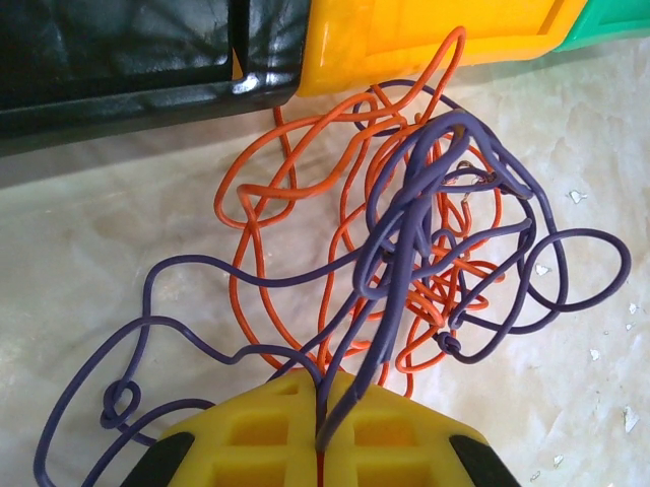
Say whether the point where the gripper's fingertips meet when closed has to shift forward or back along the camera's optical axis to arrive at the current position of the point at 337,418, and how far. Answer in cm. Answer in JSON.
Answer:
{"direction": "back", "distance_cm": 3.5}

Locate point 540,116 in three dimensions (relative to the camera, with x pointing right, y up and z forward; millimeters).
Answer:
(109, 64, 194)

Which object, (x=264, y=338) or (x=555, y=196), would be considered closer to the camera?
(x=264, y=338)

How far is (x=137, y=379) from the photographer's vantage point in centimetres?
9.5

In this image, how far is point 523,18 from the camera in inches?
5.02

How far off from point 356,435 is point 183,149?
3.25 inches

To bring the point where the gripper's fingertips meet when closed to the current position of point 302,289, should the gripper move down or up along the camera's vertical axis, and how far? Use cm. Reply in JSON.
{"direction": "up", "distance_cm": 2.1}

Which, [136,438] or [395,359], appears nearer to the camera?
[136,438]

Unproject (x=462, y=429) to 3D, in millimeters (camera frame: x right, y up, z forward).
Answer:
(24, -31, 66)

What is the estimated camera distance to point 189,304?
0.10 metres

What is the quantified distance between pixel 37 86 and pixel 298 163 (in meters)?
0.07

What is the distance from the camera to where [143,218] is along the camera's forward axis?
101 millimetres

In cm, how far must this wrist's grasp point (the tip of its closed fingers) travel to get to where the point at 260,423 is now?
2.5

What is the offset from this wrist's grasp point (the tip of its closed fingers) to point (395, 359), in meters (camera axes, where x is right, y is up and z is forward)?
(0.025, -0.003, 0.038)

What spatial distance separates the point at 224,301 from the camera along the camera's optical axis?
108 mm

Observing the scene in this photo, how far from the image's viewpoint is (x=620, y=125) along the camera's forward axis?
234 millimetres

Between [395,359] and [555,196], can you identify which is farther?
[555,196]

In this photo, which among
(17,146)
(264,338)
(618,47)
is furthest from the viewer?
(618,47)

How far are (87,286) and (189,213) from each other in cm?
3.0

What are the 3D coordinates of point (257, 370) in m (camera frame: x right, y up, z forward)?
(-0.017, -0.034, 0.110)

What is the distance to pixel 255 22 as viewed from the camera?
7.4cm

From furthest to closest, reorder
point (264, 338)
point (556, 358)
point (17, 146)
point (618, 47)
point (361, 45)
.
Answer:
1. point (618, 47)
2. point (556, 358)
3. point (264, 338)
4. point (361, 45)
5. point (17, 146)

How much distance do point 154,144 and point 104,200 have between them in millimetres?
20

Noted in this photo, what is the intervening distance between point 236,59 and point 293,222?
0.05 m

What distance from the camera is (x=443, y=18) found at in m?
0.11

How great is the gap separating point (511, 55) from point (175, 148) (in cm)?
11.8

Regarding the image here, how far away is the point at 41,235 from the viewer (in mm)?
89
